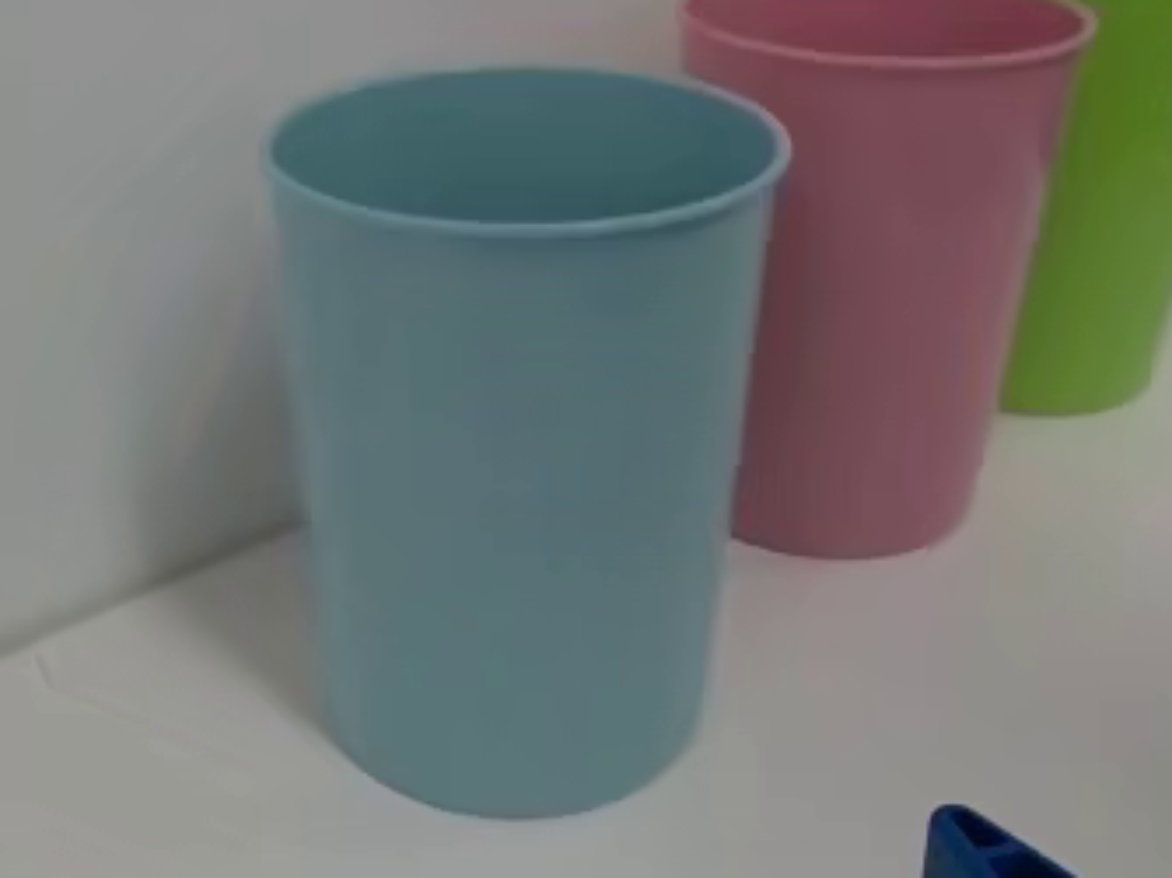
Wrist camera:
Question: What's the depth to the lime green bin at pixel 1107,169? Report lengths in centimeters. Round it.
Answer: 64 centimeters.

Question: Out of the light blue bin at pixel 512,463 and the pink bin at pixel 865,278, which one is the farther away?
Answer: It's the pink bin.

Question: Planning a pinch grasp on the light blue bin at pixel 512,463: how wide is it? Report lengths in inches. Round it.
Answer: Maybe 6 inches.

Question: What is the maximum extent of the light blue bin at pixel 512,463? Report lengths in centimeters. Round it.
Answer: Roughly 27 centimeters.

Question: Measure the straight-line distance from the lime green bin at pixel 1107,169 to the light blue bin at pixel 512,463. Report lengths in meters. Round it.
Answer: About 0.40 meters apart.

